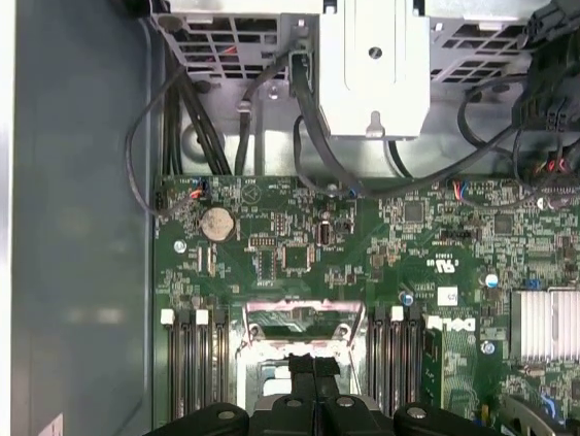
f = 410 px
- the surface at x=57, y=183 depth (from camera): 5.7 inches
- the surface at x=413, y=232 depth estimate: 10.2 inches
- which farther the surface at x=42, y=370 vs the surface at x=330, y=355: The surface at x=330, y=355
